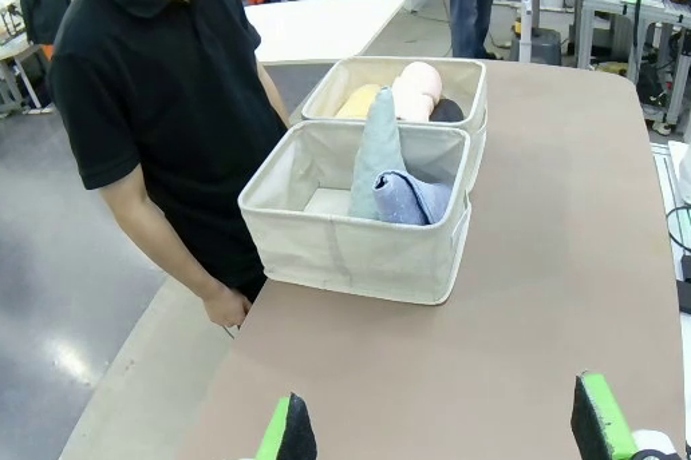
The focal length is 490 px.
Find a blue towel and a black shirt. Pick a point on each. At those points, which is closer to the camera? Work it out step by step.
Blue towel: pixel (411, 201), depth ≈ 57.0 cm
Black shirt: pixel (158, 90), depth ≈ 63.1 cm
Compare the depths: 57.0 < 63.1
Closer to the camera: blue towel
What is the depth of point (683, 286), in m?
0.770
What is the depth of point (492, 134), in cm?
90.4
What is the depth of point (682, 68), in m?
2.033
